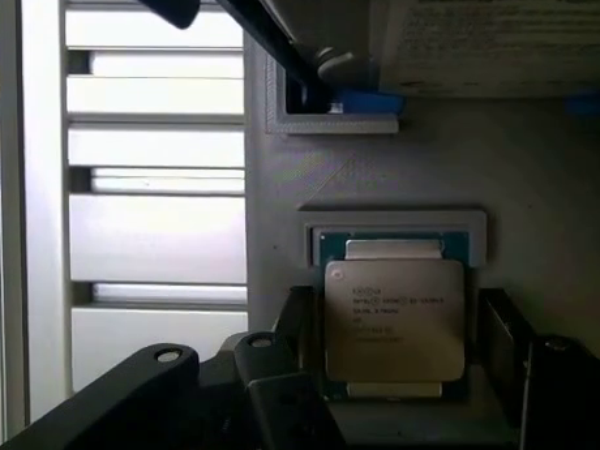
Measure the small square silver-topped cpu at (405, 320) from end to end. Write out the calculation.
Actual size ≈ 4.0 cm
Opposite edges: (325, 320), (463, 320)
Size in pixels = 463 − 325 = 138 px
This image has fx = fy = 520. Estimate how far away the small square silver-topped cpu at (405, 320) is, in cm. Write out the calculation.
Distance from the camera = focal length × actual size / size in pixels = 520 × 4.0 / 138 = 15.1 cm
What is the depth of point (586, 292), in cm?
16.2
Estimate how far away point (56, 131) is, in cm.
17.1
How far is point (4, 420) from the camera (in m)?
0.175
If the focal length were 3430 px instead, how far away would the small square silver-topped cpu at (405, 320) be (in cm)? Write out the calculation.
Distance from the camera = focal length × actual size / size in pixels = 3430 × 4.0 / 138 = 99.4 cm
